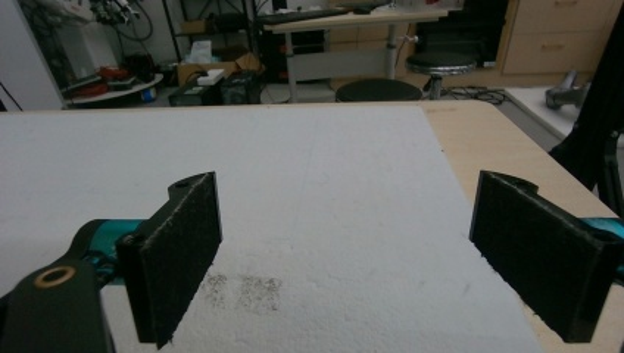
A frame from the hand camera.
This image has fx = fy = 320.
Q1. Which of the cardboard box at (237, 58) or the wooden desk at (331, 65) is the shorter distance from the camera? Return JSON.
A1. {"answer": "wooden desk"}

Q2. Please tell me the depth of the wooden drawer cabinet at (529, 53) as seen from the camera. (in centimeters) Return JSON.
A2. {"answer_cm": 230.7}

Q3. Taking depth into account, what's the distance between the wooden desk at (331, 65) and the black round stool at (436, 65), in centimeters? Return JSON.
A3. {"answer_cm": 58.0}

